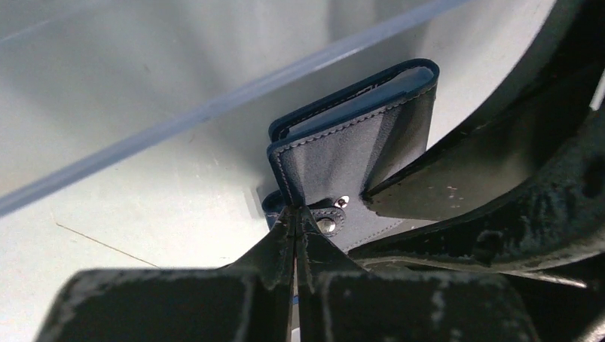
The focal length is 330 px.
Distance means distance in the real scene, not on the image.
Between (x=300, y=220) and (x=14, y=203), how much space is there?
0.094 m

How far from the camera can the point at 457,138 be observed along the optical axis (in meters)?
0.119

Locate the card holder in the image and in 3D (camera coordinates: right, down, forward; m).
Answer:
(355, 134), at (0.021, -0.015, 0.131)

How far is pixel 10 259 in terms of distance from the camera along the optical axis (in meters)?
0.116

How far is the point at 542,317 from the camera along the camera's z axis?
9.5 centimetres

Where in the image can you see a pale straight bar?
(206, 111)

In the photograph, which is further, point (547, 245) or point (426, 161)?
point (426, 161)

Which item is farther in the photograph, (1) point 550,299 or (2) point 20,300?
(2) point 20,300

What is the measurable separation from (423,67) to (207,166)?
0.324 feet

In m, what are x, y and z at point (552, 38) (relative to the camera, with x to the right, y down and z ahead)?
(0.065, -0.035, 0.084)

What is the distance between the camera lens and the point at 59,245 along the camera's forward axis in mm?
121

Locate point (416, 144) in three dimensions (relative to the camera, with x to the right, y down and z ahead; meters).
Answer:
(0.053, -0.012, 0.151)

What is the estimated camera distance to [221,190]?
0.139m

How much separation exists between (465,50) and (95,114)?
149 mm

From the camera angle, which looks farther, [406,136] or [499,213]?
[406,136]

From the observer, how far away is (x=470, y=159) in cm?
11.9

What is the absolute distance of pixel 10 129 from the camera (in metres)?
0.087

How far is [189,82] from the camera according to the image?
100 millimetres

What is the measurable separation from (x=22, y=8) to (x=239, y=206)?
0.330ft
